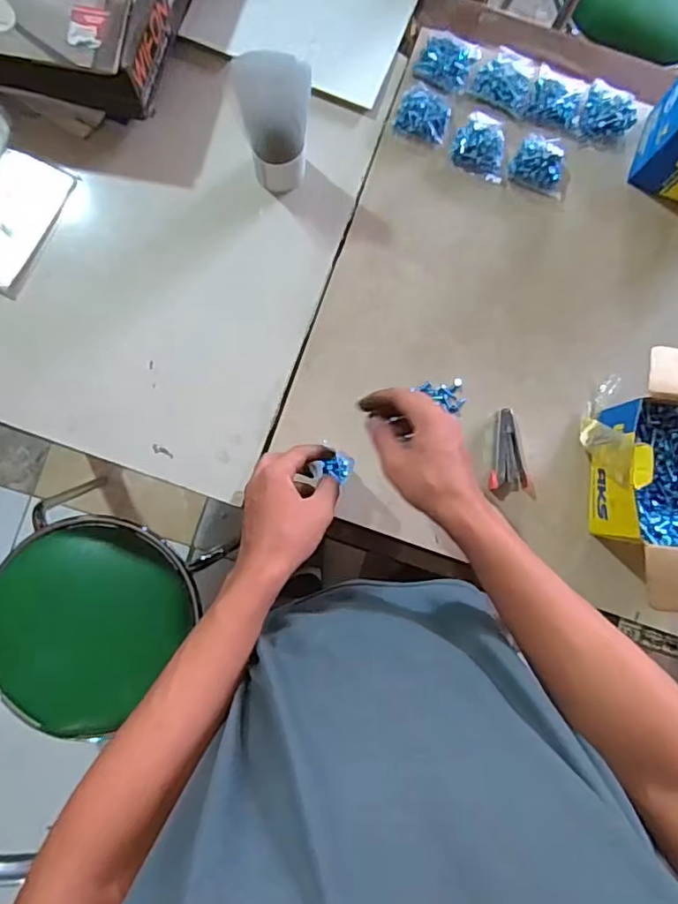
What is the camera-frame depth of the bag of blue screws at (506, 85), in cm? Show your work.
Edges: (476, 71), (531, 97)
True span across the line of sight ≈ 7.3 cm
Span in pixels = √((531 − 476)² + (97 − 71)²) = 61 px
Focal length ≈ 570 px
Distance = focal length × true span / span in pixels = 570 × 7.3 / 61 = 68.2 cm
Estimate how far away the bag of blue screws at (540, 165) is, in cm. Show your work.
Edges: (536, 134), (536, 192)
True span across the line of sight ≈ 6.8 cm
Span in pixels = 192 − 134 = 58 px
Distance = focal length × true span / span in pixels = 570 × 6.8 / 58 = 66.8 cm
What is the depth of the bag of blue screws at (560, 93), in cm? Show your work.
Edges: (563, 75), (545, 127)
True span across the line of sight ≈ 6.6 cm
Span in pixels = √((563 − 545)² + (127 − 75)²) = 55 px
Distance = focal length × true span / span in pixels = 570 × 6.6 / 55 = 68.4 cm
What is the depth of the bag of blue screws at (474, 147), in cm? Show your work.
Edges: (479, 111), (479, 176)
True span across the line of sight ≈ 7.6 cm
Span in pixels = 176 − 111 = 65 px
Distance = focal length × true span / span in pixels = 570 × 7.6 / 65 = 66.6 cm
